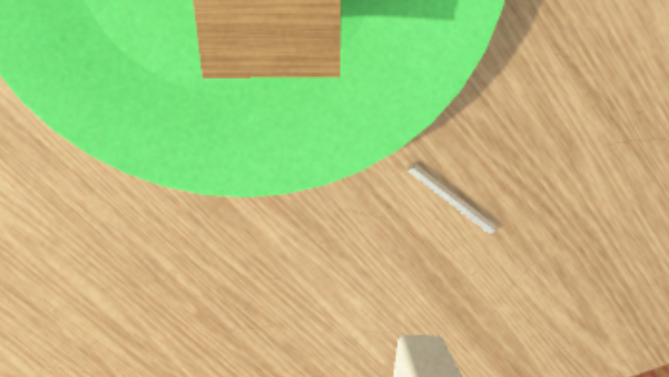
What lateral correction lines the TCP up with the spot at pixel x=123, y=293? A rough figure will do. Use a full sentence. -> Laterally, the spot at pixel x=123, y=293 lies away from the gripper tips by 3 in to the left.
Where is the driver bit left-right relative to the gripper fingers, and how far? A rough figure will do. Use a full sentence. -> The left-right offset of the driver bit with respect to the end effector is 5 in to the right.
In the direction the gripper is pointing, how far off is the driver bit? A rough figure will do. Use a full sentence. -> In the gripper's forward direction, the gap from the tips to the driver bit measures 10 in.
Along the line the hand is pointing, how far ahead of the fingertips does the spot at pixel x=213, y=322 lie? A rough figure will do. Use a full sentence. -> To be level with the spot at pixel x=213, y=322, the gripper must still advance 12 in.
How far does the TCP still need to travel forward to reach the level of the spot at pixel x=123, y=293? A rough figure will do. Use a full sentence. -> The axial distance from the jaws to the spot at pixel x=123, y=293 is 12 in.
